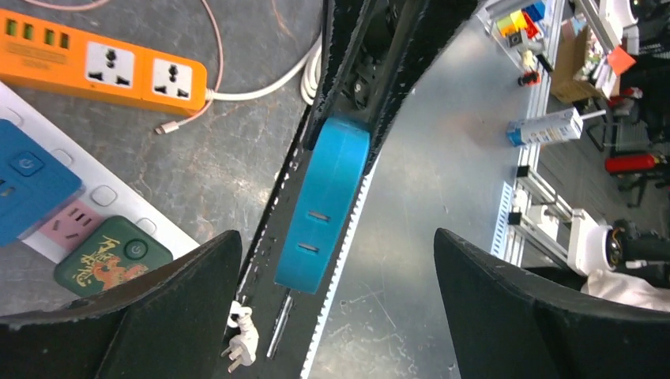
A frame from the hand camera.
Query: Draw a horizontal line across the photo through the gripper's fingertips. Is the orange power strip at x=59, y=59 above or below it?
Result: The orange power strip at x=59, y=59 appears above the gripper's fingertips in the photo.
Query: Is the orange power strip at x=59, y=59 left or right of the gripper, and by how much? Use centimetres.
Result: 22.3 centimetres to the left, roughly.
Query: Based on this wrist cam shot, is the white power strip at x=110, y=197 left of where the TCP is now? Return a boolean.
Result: true
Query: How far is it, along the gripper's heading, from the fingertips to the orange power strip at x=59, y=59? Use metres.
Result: 0.176 metres along the approach axis.
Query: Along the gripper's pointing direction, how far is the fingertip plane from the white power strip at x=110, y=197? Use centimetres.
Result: Looks like 9.9 centimetres.
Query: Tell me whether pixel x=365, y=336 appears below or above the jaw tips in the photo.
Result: Pixel x=365, y=336 appears below the jaw tips in the photo.
